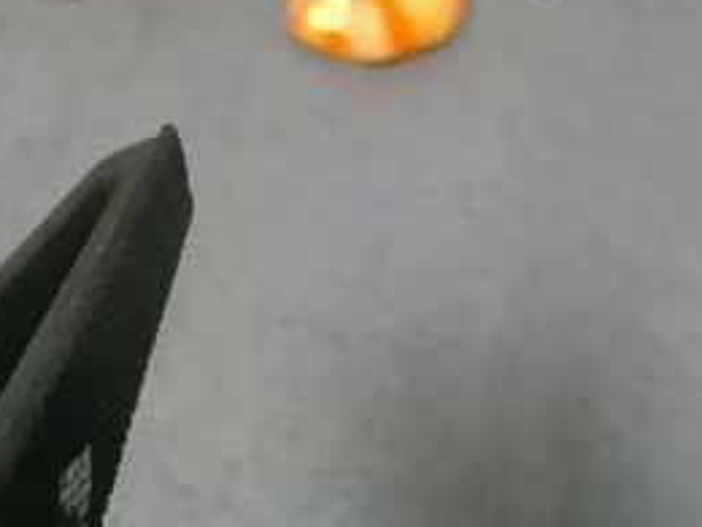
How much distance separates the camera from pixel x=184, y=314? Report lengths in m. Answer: From where the picture was taken, pixel x=184, y=314 is about 0.439 m away.
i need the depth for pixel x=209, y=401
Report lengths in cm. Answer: In camera coordinates, pixel x=209, y=401 has a depth of 41.9 cm.
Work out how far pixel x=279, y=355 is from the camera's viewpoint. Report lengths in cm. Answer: The distance from the camera to pixel x=279, y=355 is 42.8 cm.
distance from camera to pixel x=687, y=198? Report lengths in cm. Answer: From the viewpoint of this photo, pixel x=687, y=198 is 45.9 cm away.
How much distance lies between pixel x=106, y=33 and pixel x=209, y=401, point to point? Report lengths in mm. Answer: The distance separating pixel x=106, y=33 and pixel x=209, y=401 is roughly 238 mm.
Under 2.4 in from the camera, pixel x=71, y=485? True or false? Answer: False
